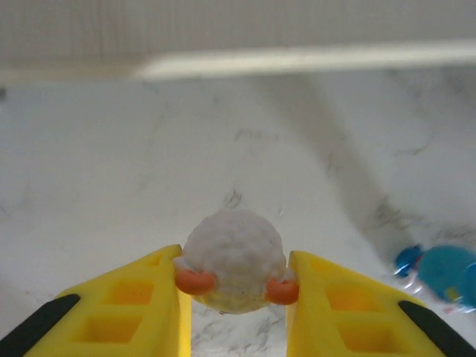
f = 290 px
**How much jaw opening does the white toy at pixel (233, 237) require? Answer in a sentence.**
In reality, the white toy at pixel (233, 237) is 3.0 centimeters wide.

**distance the white toy at pixel (233, 237) and the table at pixel (111, 163)
Answer in a sentence.**
The 3D distance between the white toy at pixel (233, 237) and the table at pixel (111, 163) comes to 10.2 centimeters.

**Order the white toy at pixel (233, 237) and the table at pixel (111, 163) by distance to the camera: which is closest? Answer in a sentence.**
The nearer to the camera, of the white toy at pixel (233, 237) and the table at pixel (111, 163), is the white toy.

